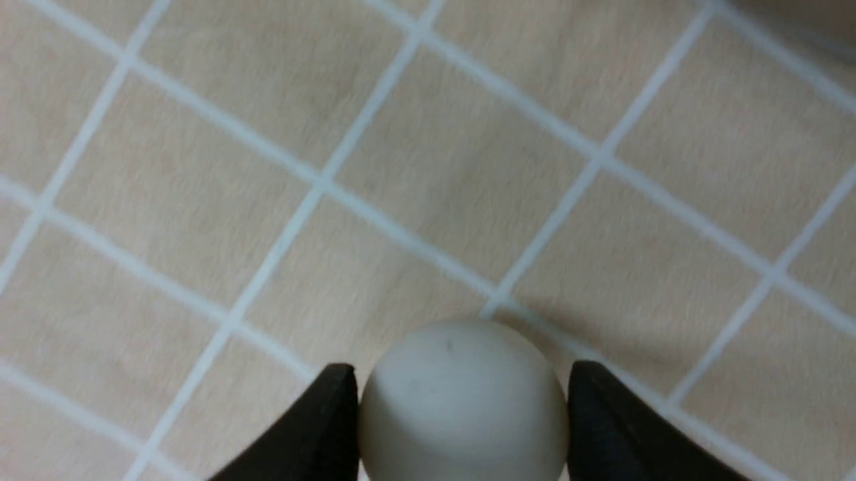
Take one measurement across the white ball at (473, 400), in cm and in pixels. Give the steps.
True span ≈ 3.6 cm
Endpoints: (362, 400), (565, 400)
Span in pixels = 565 − 362 = 203 px
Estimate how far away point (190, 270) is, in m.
0.135
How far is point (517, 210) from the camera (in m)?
0.133
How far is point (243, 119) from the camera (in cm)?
13.0
